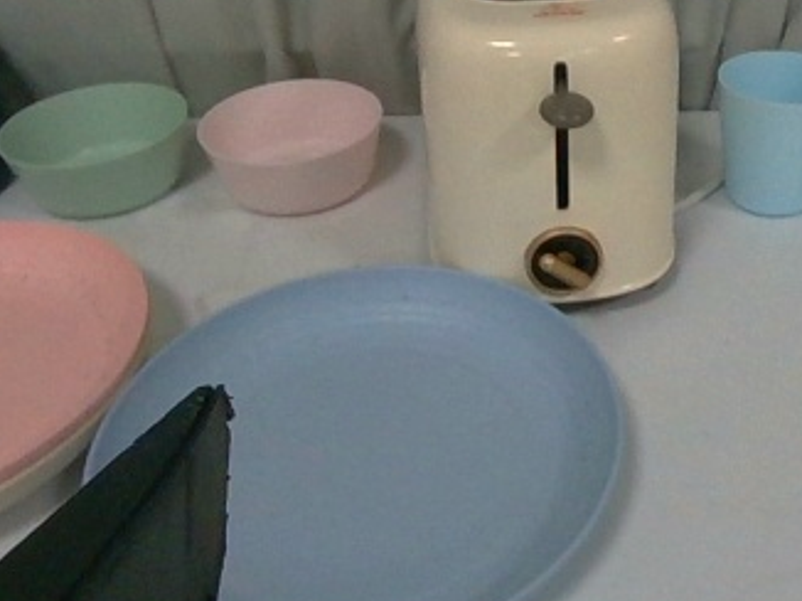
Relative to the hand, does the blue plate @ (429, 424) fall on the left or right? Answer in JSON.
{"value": "left"}
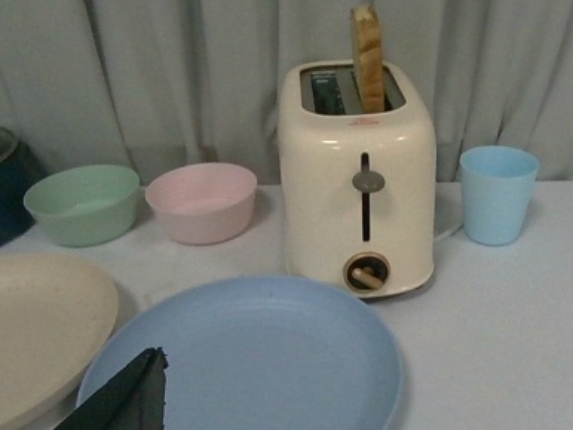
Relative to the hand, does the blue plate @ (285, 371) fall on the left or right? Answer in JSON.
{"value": "left"}
